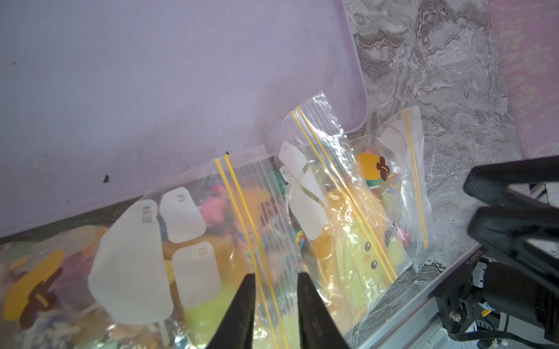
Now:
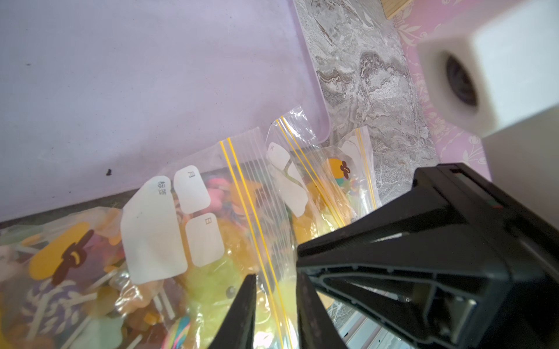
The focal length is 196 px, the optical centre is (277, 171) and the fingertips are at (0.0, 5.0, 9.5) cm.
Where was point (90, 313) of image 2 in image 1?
[77, 344]
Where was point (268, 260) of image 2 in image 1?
[271, 290]
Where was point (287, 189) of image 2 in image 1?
[300, 204]
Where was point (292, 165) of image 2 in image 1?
[308, 172]
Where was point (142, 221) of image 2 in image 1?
[120, 257]
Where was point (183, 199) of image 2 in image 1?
[172, 226]
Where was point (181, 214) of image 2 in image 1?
[169, 244]
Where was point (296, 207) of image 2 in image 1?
[310, 230]
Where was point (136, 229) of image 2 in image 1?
[112, 267]
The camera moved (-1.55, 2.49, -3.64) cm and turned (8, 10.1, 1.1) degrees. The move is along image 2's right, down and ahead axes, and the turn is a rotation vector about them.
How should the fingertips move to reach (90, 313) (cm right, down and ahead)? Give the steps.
Same point in image 1: (77, 344)
Lens distortion: small
With the camera's turn undone = (77, 344) rotated by (-8, -10.1, -1.1) degrees = (-57, 468)
Parallax in y = 468 - 313 = 155 px
Pixels from centre = 468 - 171 = 297 px
Depth = (focal length * move down - pixels from centre * move ahead) / parallax = (196 * 2.49 - 297 * (-3.64)) / 155 = (488.04 - (-1081.08)) / 155 = 1569.12 / 155 = 10.1 cm
Right of the camera ~ -9.6 cm
Down from the camera ~ 6.9 cm
Offset = (right, down, depth) - fingertips = (-9.6, 6.9, 10.1) - (0.0, 5.0, 9.5) = (-9.6, 1.9, 0.6) cm
Between the fingers? no
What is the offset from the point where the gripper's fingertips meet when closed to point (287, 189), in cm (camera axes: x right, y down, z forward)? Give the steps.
Same point in image 1: (300, 204)
Lens distortion: small
With the camera's turn undone = (300, 204) rotated by (-8, -10.1, -1.1) degrees = (266, 233)
Parallax in y = 233 - 189 = 44 px
Pixels from centre = 233 - 171 = 62 px
Depth = (focal length * move down - pixels from centre * move ahead) / parallax = (196 * 2.49 - 62 * (-3.64)) / 44 = (488.04 - (-225.68)) / 44 = 713.72 / 44 = 16.2 cm
Right of the camera = (x - centre x) * depth / focal length = (287 - 277) * 16.2 / 196 = 0.8 cm
Down from the camera = (y - centre y) * depth / focal length = (189 - 171) * 16.2 / 196 = 1.5 cm
Offset = (right, down, depth) - fingertips = (0.8, 1.5, 16.2) - (0.0, 5.0, 9.5) = (0.8, -3.5, 6.7) cm
Between the fingers? no
